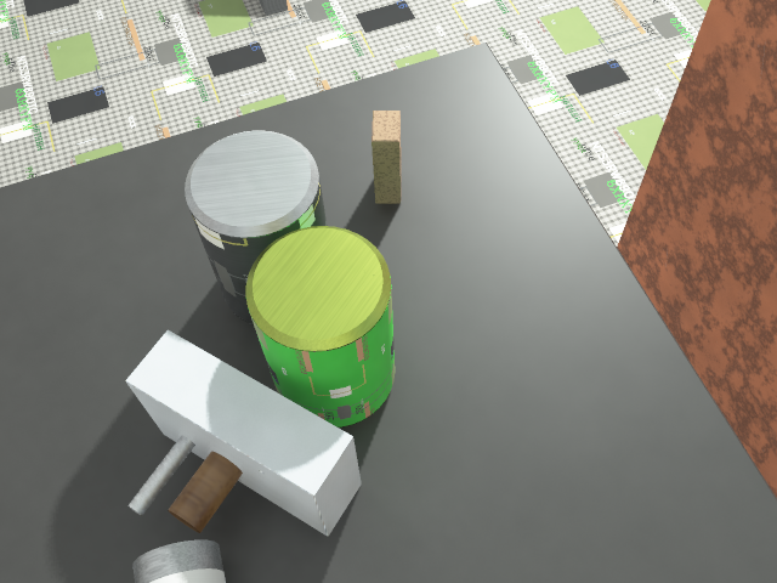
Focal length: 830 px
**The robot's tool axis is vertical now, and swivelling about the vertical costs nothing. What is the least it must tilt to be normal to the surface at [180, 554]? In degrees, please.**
16

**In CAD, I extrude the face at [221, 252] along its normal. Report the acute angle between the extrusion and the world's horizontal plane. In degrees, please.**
0

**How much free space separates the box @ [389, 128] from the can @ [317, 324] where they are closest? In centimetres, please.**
9

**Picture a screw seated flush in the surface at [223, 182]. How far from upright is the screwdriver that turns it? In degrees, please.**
0

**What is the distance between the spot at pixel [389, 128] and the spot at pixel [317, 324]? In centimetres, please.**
17

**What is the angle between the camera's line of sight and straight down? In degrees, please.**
31

